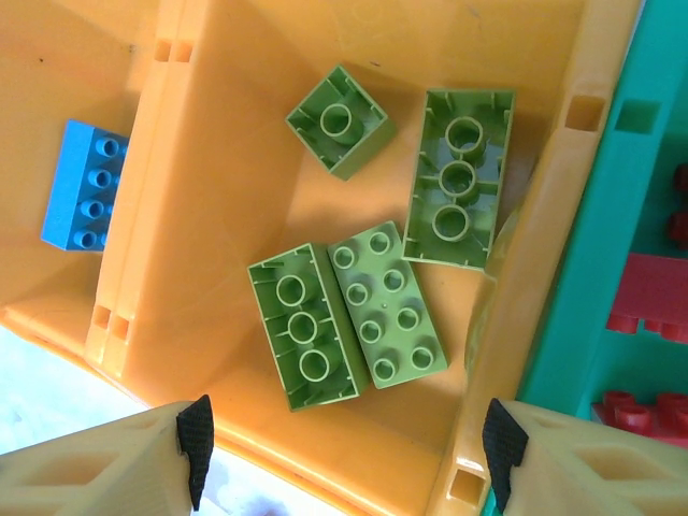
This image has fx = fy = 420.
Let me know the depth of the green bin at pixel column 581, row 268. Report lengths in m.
0.090 meters
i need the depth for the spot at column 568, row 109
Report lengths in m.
0.093 meters
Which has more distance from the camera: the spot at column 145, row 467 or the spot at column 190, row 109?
the spot at column 190, row 109
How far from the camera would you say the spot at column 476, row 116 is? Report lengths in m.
0.154 meters
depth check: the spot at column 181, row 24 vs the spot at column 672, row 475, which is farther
the spot at column 181, row 24
